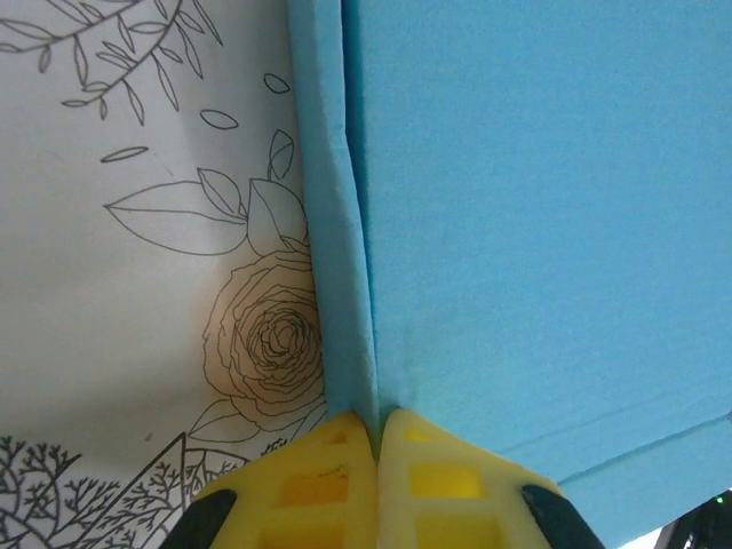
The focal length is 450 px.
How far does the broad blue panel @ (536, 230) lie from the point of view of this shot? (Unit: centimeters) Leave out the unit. 12.4
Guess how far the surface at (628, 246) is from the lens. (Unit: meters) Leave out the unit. 0.146
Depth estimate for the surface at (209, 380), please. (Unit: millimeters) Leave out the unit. 91
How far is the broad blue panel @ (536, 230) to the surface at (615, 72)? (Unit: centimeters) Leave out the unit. 5.4
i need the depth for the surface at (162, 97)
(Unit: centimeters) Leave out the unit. 8.0
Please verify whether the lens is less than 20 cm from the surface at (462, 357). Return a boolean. true
